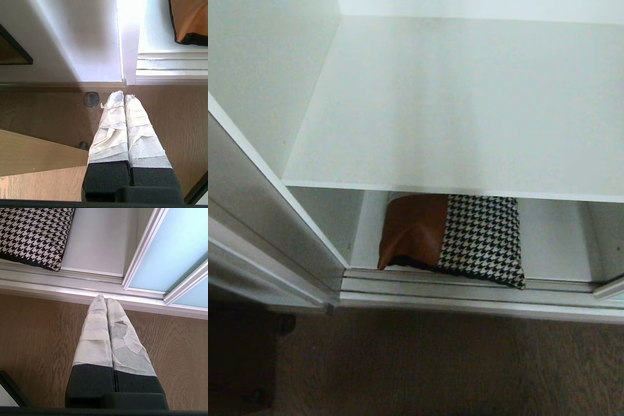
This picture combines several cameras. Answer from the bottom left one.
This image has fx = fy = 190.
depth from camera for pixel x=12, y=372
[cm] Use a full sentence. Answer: The camera is separated from pixel x=12, y=372 by 63.0 cm.
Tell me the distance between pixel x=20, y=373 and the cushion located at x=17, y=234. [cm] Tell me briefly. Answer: Straight-line distance, pixel x=20, y=373 to the cushion located at x=17, y=234: 46.9 cm.
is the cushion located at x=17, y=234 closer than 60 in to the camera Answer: Yep
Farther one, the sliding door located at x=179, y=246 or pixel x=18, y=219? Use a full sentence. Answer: Ranking the sliding door located at x=179, y=246 and pixel x=18, y=219 by depth, the farther comes out as pixel x=18, y=219.
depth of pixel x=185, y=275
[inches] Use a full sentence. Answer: Looking through the camera, pixel x=185, y=275 is about 21.8 in away.
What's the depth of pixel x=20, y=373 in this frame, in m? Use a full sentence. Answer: The camera is separated from pixel x=20, y=373 by 0.632 m.
